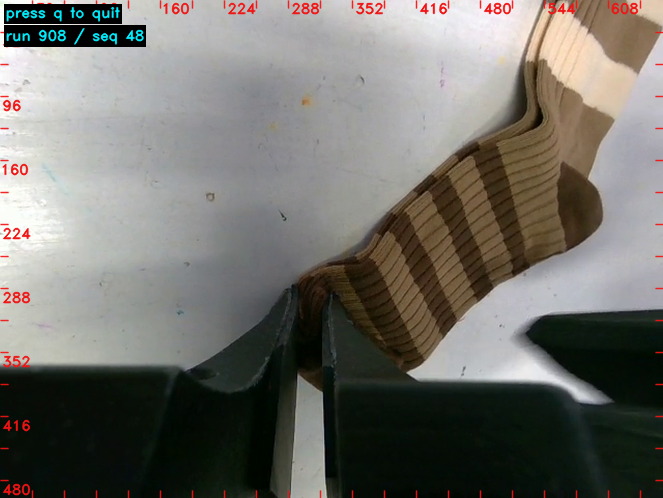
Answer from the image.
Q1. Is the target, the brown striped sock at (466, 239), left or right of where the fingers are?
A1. Right

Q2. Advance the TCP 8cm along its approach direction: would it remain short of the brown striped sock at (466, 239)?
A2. No

